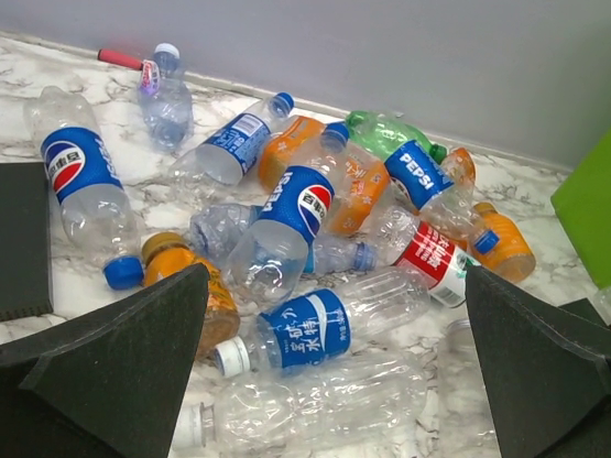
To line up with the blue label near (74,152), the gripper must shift left.
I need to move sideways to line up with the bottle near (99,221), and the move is 226 millimetres left.
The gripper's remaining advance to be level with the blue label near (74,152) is 232 millimetres.
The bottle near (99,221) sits 390 millimetres from the camera.
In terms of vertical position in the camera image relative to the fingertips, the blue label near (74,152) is further up.
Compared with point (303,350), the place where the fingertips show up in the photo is higher.
